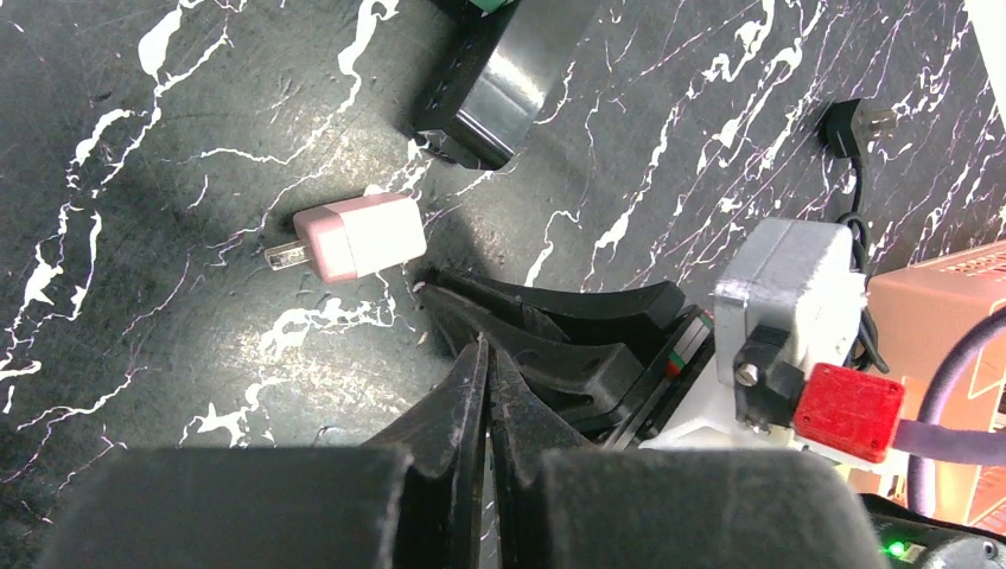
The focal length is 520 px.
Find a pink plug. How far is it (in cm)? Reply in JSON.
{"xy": [361, 236], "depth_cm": 20.1}
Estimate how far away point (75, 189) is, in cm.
19.0
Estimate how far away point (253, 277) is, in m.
0.226
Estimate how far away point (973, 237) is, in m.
0.547
